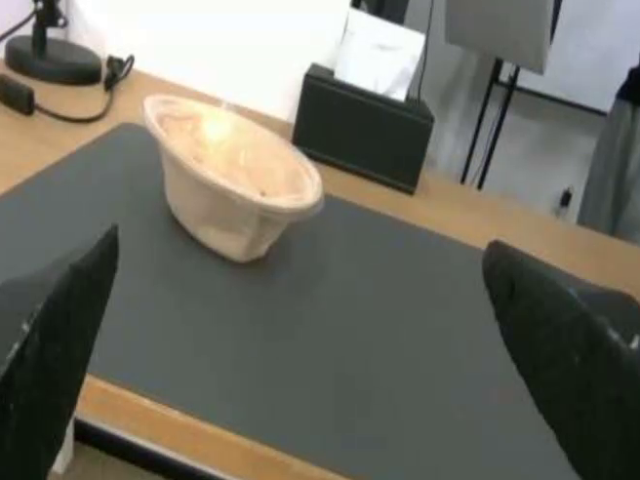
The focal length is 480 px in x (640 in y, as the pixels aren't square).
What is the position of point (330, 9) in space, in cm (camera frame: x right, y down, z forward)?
(1.5, -29.6, 82.8)

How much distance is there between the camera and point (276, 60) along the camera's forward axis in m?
0.86

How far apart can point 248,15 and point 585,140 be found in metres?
2.64

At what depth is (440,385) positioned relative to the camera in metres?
0.37

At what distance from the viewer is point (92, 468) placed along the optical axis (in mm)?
1162

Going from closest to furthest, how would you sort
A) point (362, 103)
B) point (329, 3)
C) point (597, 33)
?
point (362, 103) → point (329, 3) → point (597, 33)

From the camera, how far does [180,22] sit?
0.85 metres

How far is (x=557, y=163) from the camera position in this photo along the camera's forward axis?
297.1 centimetres

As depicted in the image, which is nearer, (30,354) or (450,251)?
(30,354)

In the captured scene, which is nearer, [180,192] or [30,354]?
[30,354]

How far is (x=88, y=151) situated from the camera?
0.51m

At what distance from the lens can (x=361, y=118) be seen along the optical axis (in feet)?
2.34

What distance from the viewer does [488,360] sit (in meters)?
0.43

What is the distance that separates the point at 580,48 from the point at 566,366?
9.742 feet

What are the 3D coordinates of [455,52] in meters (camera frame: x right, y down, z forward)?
(0.783, -0.829, 2.938)

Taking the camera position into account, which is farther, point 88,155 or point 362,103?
point 362,103

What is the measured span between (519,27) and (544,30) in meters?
0.10

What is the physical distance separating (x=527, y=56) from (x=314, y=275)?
1693 millimetres

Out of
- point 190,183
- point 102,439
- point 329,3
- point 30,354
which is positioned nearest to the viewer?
point 30,354

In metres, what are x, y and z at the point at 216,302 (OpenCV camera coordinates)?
(-0.082, 0.037, 0.366)

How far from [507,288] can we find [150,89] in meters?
0.78

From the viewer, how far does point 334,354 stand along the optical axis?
36.4 centimetres

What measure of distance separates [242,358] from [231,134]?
0.779 ft
